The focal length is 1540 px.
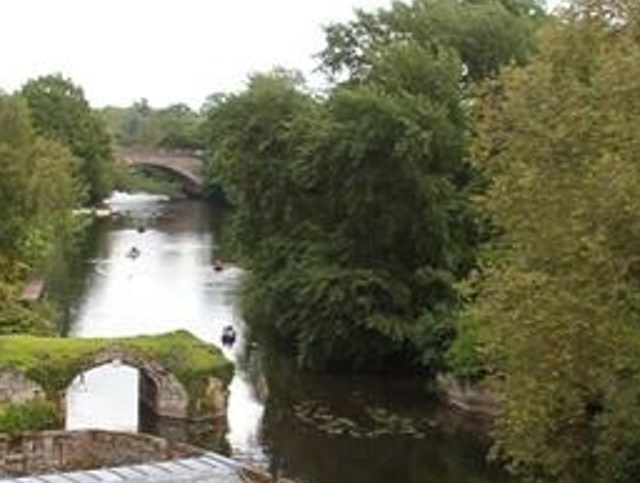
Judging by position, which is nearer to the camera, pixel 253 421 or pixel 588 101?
pixel 588 101

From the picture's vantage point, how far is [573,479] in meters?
44.6

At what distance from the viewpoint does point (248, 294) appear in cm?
7831

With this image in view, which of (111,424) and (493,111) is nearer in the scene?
(493,111)

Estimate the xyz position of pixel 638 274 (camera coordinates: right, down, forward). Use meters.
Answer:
(8.86, 0.93, 43.43)

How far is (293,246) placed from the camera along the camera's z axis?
75.0m

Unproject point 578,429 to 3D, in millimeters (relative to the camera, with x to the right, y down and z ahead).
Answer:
(7475, 5421, 44593)

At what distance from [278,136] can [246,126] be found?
1.80m

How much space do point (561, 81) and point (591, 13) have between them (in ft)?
7.14

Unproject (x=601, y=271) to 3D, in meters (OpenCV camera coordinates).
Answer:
(7.53, 0.83, 41.81)

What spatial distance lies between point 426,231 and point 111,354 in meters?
17.2

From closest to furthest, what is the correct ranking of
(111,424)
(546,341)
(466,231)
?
(546,341) → (111,424) → (466,231)

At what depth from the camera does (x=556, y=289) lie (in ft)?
136

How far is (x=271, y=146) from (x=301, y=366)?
10.9 m

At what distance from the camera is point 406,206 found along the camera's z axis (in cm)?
6991

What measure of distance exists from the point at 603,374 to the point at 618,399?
32.9 inches

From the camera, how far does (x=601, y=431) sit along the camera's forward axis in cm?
4383

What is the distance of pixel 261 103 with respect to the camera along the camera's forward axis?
2972 inches

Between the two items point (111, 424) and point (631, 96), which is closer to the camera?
point (631, 96)

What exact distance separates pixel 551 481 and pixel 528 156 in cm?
1034

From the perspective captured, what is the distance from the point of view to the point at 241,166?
7573 centimetres

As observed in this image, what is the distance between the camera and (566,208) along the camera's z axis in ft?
142

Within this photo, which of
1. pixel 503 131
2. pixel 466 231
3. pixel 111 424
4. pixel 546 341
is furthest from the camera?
pixel 466 231
